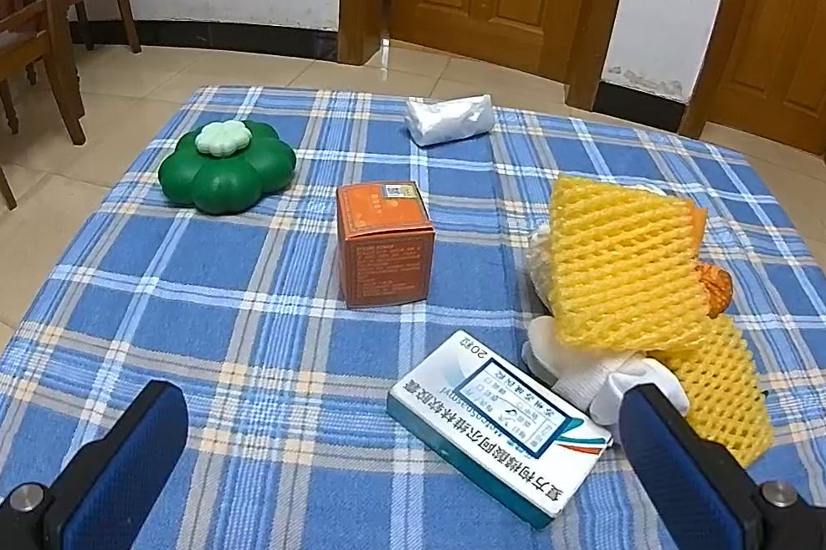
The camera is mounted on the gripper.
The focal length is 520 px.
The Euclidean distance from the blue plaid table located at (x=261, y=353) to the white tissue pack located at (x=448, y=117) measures 24.3 centimeters.
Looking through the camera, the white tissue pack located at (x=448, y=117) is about 40.1 centimeters away.
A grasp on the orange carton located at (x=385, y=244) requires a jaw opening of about 4.7 centimeters.
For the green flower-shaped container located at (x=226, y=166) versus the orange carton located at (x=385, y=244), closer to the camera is the orange carton.
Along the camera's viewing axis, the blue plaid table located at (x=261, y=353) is 24.5 centimeters out.
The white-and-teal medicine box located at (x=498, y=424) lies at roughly 20.3 centimeters from the camera.
